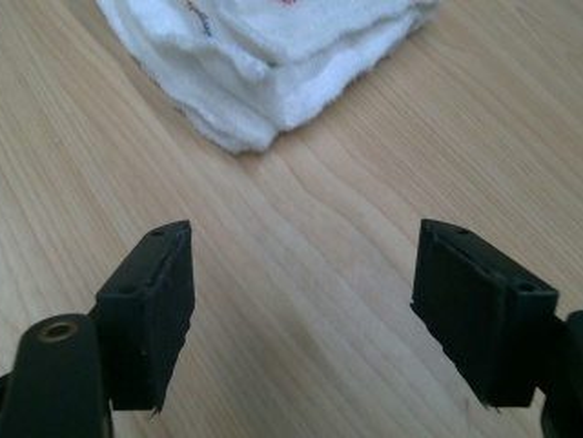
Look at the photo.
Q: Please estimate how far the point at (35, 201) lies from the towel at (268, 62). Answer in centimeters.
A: 10.6 cm
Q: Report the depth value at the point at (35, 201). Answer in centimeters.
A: 13.3 cm
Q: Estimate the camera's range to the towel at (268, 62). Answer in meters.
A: 0.168 m
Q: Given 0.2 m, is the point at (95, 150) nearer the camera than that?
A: yes
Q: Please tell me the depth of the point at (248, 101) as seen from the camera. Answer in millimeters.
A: 163 mm
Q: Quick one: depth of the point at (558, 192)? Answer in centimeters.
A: 19.0 cm
